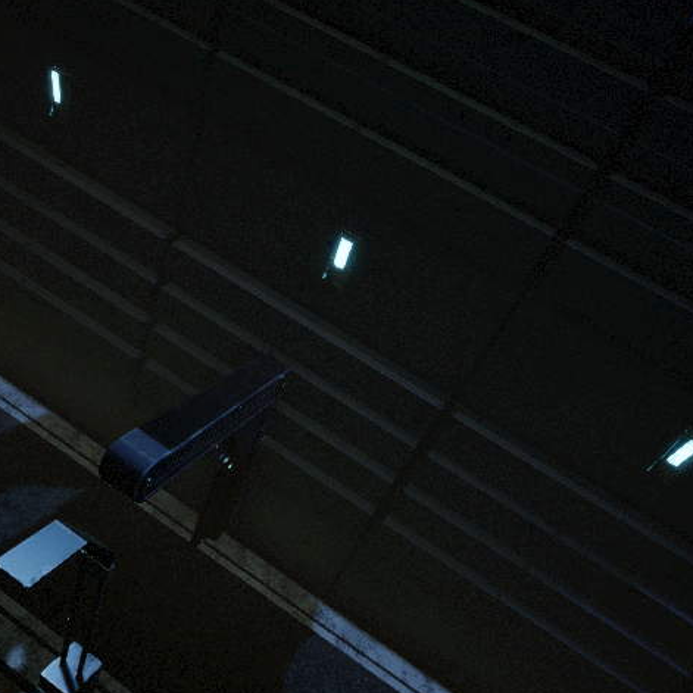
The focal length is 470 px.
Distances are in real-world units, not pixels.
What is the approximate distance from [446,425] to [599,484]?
2.62m

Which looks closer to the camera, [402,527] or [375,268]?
[375,268]

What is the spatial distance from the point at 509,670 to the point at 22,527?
10233mm

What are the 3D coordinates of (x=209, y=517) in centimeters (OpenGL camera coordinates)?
(-292, -368, -1008)

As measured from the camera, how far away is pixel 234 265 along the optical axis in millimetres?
9085

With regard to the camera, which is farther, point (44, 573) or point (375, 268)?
point (375, 268)

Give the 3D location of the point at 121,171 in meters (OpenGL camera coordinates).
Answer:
(-4.17, 3.23, -9.18)

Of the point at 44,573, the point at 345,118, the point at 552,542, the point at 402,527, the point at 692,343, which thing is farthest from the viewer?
the point at 402,527

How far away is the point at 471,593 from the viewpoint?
8731 mm

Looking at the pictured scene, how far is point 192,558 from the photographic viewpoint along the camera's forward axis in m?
10.2

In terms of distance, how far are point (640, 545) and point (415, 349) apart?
188 inches

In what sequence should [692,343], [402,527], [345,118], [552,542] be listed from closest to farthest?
1. [692,343]
2. [345,118]
3. [552,542]
4. [402,527]

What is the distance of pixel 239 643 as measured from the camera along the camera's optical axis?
9082 millimetres

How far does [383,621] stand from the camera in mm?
10164

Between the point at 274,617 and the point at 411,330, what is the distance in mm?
6832

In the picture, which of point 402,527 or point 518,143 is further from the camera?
point 402,527

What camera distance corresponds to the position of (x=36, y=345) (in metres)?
11.8

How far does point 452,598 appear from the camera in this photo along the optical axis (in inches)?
352

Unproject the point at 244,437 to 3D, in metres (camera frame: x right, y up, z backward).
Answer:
(-1.81, -1.66, -8.48)

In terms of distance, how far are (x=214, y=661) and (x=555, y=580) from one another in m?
6.49

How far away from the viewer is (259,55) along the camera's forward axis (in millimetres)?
7278

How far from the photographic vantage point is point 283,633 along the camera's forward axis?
376 inches

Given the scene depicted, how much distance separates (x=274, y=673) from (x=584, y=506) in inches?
261
